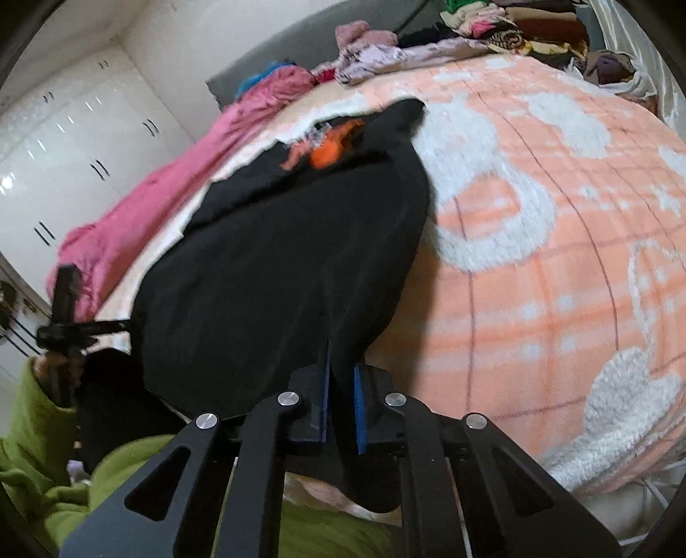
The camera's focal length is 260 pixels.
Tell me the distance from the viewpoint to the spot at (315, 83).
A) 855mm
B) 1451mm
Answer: B)
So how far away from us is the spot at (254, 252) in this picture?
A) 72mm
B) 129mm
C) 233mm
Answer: C)
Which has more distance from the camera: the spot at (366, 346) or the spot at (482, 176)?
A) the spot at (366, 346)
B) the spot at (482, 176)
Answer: B)
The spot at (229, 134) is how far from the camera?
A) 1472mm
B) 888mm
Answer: B)
